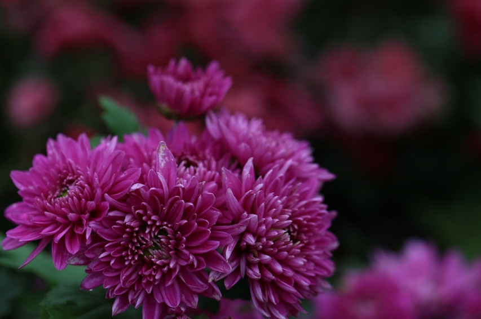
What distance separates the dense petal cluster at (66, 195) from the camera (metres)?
0.278 m
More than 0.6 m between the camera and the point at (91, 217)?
no
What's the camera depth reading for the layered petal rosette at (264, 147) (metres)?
0.301 m
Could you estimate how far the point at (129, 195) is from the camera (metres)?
0.275 m
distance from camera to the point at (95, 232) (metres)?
0.276 m
